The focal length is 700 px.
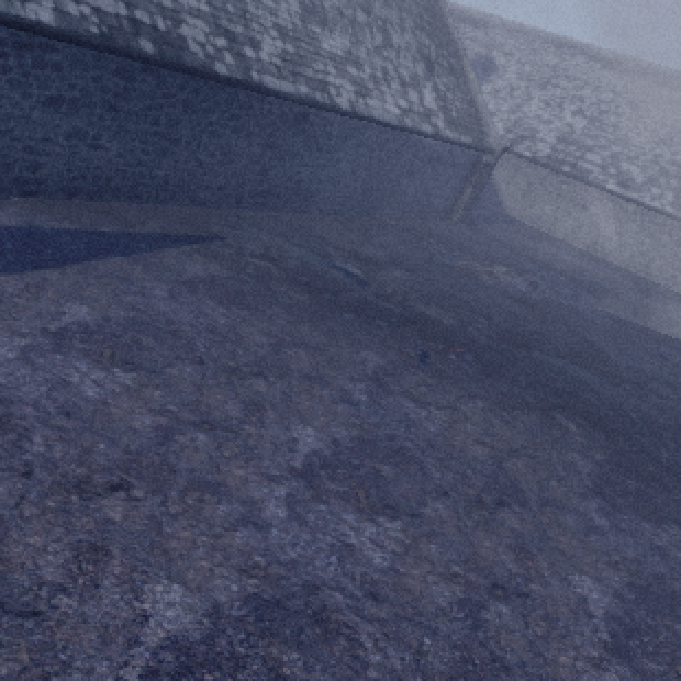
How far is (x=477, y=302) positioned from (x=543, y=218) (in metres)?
19.7

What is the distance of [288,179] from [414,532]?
39.9 feet

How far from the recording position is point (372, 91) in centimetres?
1963

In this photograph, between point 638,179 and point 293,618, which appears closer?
point 293,618

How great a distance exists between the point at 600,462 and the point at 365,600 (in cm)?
622

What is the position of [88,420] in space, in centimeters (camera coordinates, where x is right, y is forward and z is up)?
(-252, 673, -79)

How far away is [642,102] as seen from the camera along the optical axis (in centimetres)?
3680

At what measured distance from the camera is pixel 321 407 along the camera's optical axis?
906cm

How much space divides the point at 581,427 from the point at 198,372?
6828mm

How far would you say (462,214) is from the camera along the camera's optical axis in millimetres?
27362

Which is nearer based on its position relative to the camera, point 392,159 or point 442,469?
point 442,469

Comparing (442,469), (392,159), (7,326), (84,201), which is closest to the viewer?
(7,326)

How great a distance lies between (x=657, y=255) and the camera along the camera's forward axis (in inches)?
1304

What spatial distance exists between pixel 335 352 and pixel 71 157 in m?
5.97

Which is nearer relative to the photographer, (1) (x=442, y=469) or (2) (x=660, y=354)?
(1) (x=442, y=469)

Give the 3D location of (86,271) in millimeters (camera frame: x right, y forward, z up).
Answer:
(-3756, 9889, 1028)

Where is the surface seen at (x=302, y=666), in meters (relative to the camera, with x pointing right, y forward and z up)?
(-0.31, 5.22, -2.37)

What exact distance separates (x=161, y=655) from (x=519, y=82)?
126ft

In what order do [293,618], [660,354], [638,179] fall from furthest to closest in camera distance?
1. [638,179]
2. [660,354]
3. [293,618]

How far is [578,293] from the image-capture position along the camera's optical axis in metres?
23.6

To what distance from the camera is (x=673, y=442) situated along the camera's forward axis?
44.1ft

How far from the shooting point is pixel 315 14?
59.3ft

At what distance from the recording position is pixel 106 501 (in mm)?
5824
